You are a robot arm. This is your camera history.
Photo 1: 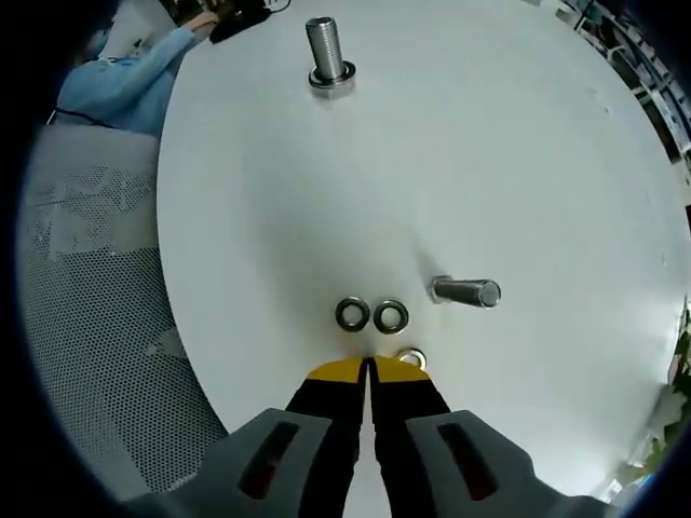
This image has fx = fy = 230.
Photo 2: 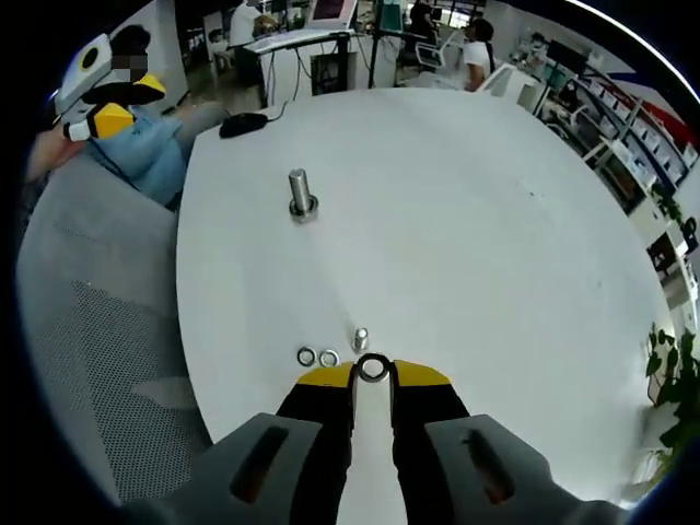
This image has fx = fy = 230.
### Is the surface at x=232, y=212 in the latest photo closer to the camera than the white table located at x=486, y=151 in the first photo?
No

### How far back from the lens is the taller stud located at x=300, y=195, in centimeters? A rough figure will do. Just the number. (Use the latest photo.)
24

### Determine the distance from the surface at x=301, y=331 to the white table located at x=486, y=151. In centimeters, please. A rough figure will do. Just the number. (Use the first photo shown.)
16

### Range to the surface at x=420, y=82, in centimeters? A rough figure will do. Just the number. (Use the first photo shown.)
14

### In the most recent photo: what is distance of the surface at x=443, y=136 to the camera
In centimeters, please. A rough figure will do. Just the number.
41

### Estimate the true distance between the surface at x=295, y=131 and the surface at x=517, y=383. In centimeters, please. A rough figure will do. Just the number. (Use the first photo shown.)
23

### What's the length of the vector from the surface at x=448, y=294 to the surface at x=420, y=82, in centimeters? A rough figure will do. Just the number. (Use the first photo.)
16

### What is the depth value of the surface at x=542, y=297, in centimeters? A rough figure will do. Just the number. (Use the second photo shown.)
24

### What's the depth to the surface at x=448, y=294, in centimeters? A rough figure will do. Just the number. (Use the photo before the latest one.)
9

